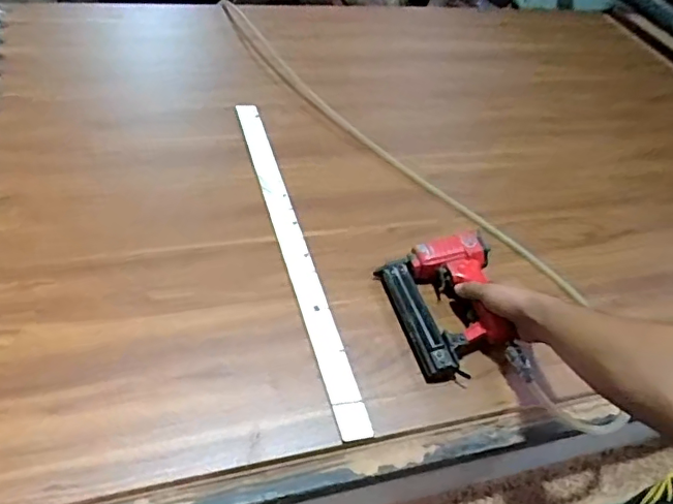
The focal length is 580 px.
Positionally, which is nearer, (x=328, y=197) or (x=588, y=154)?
(x=328, y=197)

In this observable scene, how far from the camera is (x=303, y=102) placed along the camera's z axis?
119.3 centimetres

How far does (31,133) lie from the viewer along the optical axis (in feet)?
3.37

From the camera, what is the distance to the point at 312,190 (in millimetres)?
1013

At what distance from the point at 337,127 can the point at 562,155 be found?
1.502ft

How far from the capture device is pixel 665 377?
0.50 m

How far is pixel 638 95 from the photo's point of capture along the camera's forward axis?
1.35 metres

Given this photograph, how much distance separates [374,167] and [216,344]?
46.1 centimetres

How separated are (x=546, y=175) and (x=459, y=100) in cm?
37.6

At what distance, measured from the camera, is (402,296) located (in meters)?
0.85

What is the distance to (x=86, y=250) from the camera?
33.73 inches

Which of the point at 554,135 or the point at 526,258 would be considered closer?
the point at 526,258

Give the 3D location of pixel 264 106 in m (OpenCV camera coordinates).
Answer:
(-0.150, -0.300, 1.195)

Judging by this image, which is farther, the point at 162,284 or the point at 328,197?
the point at 328,197

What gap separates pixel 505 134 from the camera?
1272 millimetres

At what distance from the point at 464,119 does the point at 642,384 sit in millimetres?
946

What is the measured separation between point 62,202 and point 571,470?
898 millimetres

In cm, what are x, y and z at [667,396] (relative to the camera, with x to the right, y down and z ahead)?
(27.7, 12.1, 49.4)

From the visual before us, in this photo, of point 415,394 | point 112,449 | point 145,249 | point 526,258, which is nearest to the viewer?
point 112,449

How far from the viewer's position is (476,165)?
116.1 cm

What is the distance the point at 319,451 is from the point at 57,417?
1.015ft

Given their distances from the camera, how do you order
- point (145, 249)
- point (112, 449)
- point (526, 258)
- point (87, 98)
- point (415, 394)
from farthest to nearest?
point (87, 98) > point (526, 258) > point (145, 249) > point (415, 394) > point (112, 449)

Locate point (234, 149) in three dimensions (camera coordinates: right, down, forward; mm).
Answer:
(-186, -187, 1049)
